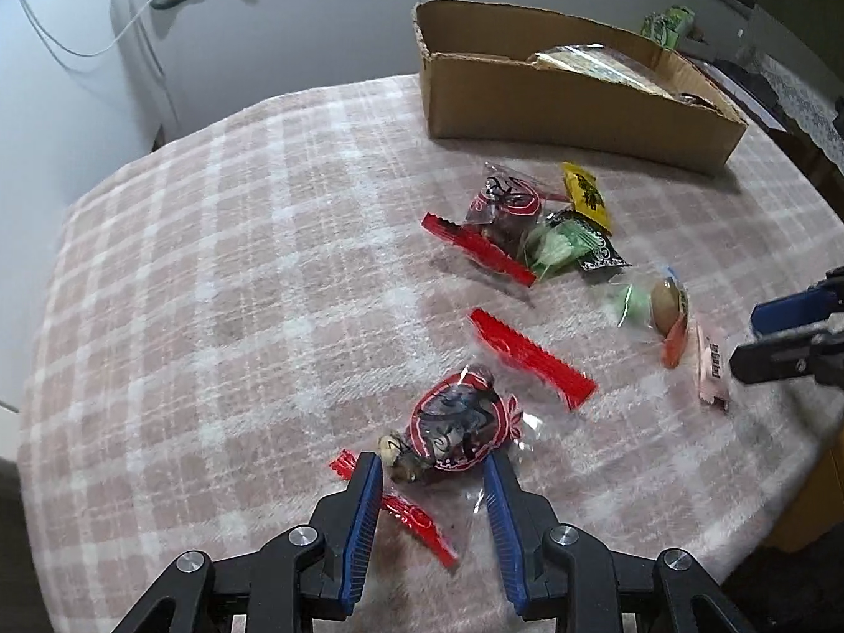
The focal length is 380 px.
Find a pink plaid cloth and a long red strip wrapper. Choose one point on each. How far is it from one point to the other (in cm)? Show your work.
Pink plaid cloth: at (252, 303), depth ~ 16.9 cm
Long red strip wrapper: at (470, 241), depth ~ 15.9 cm
Offset in the image plane ~ 10.6 cm
Depth offset = 16.9 - 15.9 = 1.0 cm
Straight-line distance = sqrt(offset in the image plane**2 + depth offset**2) = sqrt(10.6**2 + 1.0**2) = 10.6 cm
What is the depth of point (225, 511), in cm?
13.1
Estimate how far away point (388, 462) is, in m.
0.134
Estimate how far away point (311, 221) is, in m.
0.190
